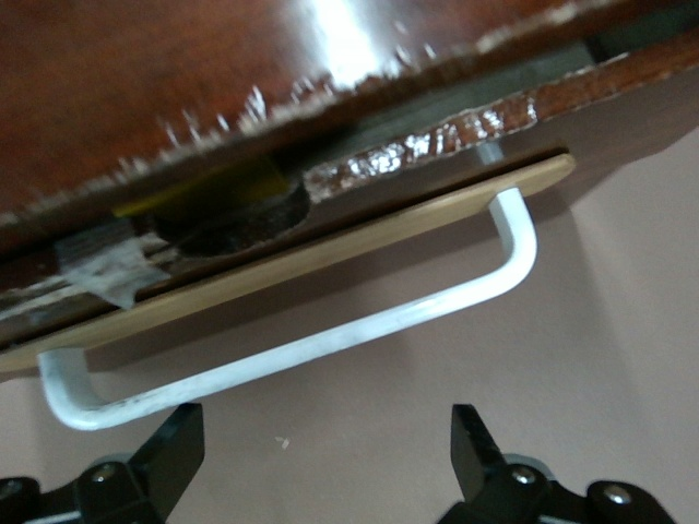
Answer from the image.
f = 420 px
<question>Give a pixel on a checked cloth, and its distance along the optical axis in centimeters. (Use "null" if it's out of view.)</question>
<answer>null</answer>
<question>Is there a handle in this image?</question>
<answer>Yes</answer>
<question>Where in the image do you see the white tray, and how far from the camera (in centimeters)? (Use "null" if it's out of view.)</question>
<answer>null</answer>
